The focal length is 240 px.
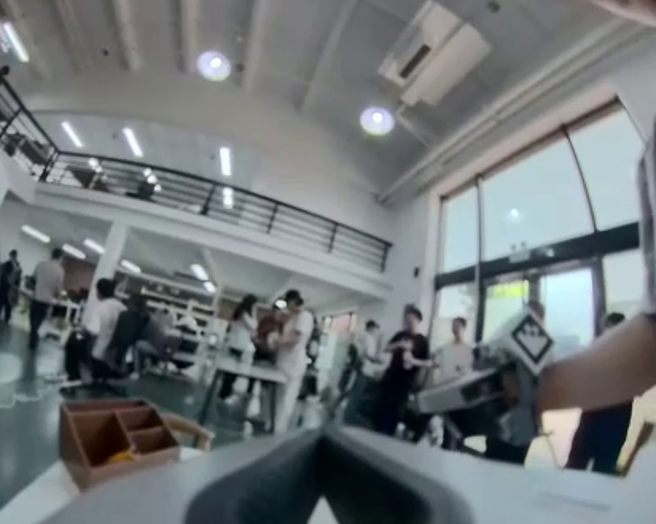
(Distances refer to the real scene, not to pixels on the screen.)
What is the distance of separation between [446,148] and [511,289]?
2.466m

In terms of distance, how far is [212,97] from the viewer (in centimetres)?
463.3

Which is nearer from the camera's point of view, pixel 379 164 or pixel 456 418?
pixel 456 418

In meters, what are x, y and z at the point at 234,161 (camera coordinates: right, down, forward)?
(-2.512, -2.843, 6.336)

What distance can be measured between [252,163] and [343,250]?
3.716 m

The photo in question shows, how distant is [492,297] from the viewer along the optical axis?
2.904 m

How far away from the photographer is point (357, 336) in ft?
14.795

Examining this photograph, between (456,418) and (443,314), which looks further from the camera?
(443,314)

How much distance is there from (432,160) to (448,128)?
1.056m

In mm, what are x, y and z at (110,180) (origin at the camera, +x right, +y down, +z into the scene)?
(-4528, -1956, 4034)

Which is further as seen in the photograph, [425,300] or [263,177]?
[263,177]

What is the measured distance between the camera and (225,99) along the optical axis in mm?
4717

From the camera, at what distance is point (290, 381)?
2.115 metres

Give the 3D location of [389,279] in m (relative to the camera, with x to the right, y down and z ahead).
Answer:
(1.216, 0.328, 4.697)

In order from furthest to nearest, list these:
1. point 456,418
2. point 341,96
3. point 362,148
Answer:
point 362,148
point 341,96
point 456,418

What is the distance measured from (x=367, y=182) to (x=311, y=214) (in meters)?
1.688

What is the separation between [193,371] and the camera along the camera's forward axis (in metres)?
3.934

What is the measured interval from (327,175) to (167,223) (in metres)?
3.295

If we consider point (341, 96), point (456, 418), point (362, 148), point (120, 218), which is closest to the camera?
point (456, 418)

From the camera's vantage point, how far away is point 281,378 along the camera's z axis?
6.044 ft

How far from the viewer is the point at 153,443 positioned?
1.045 feet

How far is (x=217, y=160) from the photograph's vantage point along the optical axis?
6.412m

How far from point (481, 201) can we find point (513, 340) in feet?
13.563
